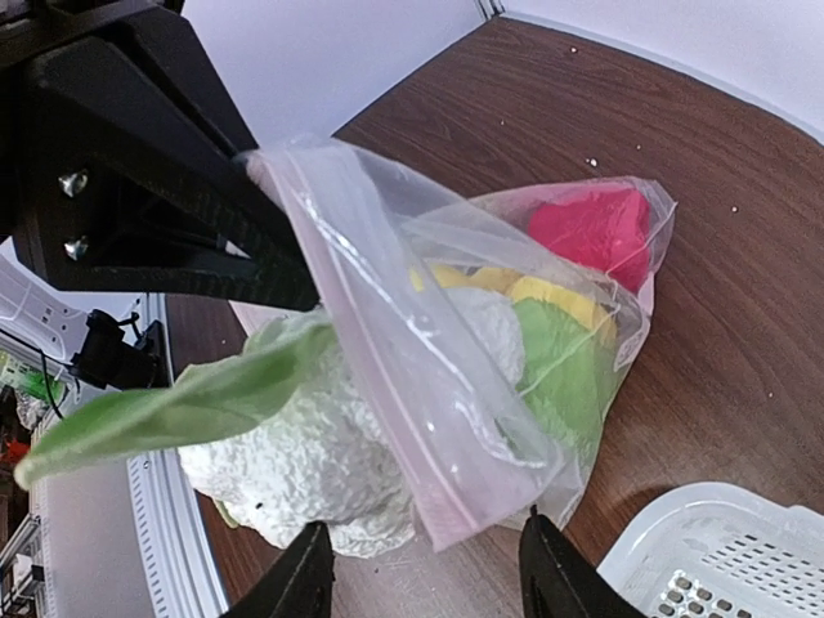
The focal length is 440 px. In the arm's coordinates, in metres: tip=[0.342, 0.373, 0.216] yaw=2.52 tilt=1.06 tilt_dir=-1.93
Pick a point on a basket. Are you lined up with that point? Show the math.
Basket: pixel (711, 550)
Spot straight below the gripper: (557, 544)
Gap right in the image ≈ 0.090 m
Gap up in the image ≈ -0.021 m
Image right, in the arm's axes = (cos(yaw), sin(yaw)) = (cos(2.52), sin(2.52)) = (-0.813, 0.582)
Image up, in the arm's axes = (-sin(yaw), cos(yaw)) = (-0.582, -0.813)
Move = gap right * image right + gap up * image up = 0.090 * (-0.813, 0.582) + (-0.021) * (-0.582, -0.813) = (-0.061, 0.069) m
Goal = tip + move = (0.342, 0.373) + (-0.061, 0.069) = (0.281, 0.442) m
Distance to move = sqrt((-0.061)^2 + 0.069^2) = 0.092 m
Lined up (within 0.02 m)? 0.092 >= 0.02, so no
